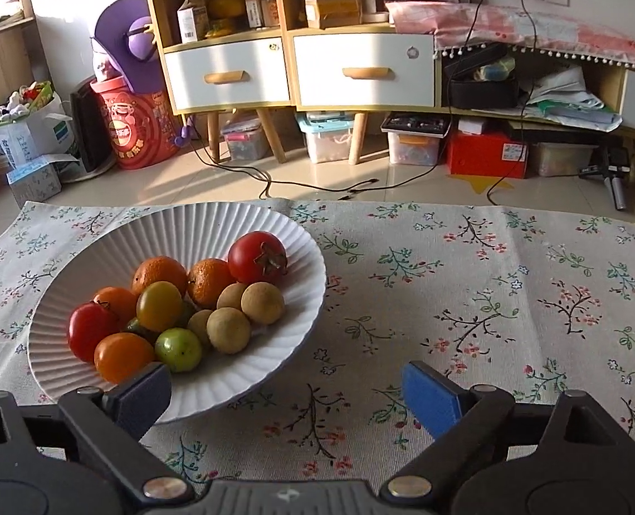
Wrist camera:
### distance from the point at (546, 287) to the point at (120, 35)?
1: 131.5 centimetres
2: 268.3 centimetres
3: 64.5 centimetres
1

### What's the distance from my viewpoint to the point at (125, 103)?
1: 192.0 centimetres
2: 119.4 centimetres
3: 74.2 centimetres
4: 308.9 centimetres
2

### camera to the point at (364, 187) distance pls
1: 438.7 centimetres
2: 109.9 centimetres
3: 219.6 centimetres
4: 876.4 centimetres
2

